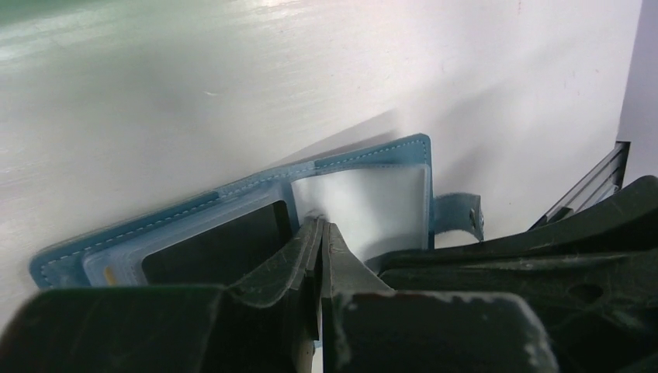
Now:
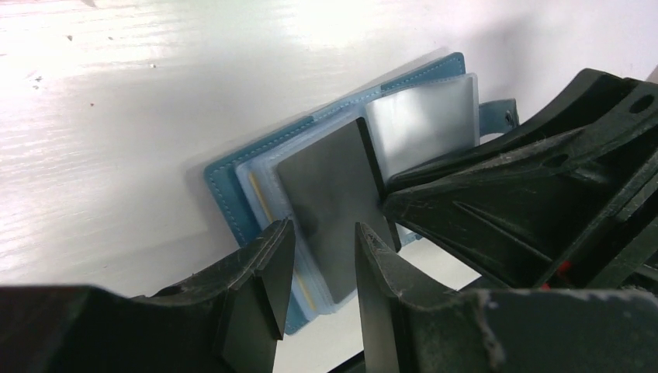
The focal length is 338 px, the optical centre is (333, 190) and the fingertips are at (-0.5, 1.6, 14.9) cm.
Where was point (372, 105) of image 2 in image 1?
[299, 185]
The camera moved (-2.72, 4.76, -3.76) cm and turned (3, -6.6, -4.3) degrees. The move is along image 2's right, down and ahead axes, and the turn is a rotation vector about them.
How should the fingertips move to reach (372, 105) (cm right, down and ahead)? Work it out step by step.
Same point in image 1: (299, 185)
Lens distortion: small
Without the rotation = (299, 185) rotated by (-3, 6.6, 4.3) degrees = (338, 202)
Parallax in y = 202 - 105 = 97 px
Pixels from centre = 202 - 190 = 12 px
Depth = (focal length × move down - pixels from centre × move ahead) / parallax = (338 × 4.76 - 12 × (-3.76)) / 97 = (1608.88 - (-45.12)) / 97 = 1654 / 97 = 17.1 cm
Right of the camera = (x - centre x) × depth / focal length = (372 - 333) × 17.1 / 338 = 2.0 cm
Down from the camera = (y - centre y) × depth / focal length = (105 - 190) × 17.1 / 338 = -4.3 cm
From the fingertips = (right, down, depth) - fingertips = (2.0, -4.3, 17.1) - (-0.5, 1.6, 14.9) = (2.5, -5.9, 2.2) cm
Between the fingers? no
